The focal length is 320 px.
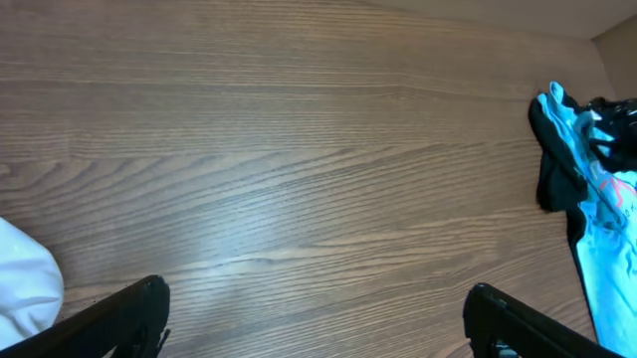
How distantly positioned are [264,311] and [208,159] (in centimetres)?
18.2

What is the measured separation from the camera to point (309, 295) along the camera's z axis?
37.5 cm

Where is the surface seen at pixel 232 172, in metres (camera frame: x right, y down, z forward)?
(-0.102, -0.008, 0.380)

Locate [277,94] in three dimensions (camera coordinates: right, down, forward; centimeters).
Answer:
(-5.6, -11.3, 43.1)

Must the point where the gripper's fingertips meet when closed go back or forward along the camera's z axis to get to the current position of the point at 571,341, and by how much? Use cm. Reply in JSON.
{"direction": "back", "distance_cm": 3.5}

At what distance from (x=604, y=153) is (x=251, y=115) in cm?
63.7

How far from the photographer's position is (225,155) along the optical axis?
382 mm

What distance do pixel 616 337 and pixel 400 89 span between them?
0.552 meters

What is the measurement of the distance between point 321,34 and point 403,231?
31.5 cm

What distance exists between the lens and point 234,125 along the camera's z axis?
15.61 inches

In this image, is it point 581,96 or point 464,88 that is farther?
point 581,96

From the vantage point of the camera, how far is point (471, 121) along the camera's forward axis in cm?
56.0

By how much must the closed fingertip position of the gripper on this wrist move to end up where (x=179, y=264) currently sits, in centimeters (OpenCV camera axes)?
(-14.4, 5.4, 23.9)

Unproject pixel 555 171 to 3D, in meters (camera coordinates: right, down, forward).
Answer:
(0.433, -0.015, 0.587)

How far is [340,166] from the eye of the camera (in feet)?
1.436

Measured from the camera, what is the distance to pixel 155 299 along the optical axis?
89 millimetres

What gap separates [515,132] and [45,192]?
2.292 feet

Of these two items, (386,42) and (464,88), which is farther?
(464,88)

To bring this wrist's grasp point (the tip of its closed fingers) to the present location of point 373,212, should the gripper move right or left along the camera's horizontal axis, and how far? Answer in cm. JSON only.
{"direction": "right", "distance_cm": 7.4}

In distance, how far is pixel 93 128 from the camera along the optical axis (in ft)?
1.105

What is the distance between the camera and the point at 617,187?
0.600 m

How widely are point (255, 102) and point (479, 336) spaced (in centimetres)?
37.9

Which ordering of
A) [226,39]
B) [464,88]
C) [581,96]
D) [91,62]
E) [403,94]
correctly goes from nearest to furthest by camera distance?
[91,62] → [226,39] → [403,94] → [464,88] → [581,96]

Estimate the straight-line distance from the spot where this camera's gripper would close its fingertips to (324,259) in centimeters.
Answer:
30.6

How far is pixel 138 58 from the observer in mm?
375

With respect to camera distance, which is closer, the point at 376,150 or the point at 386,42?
the point at 376,150

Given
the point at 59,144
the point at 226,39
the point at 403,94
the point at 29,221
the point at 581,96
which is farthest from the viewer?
the point at 581,96
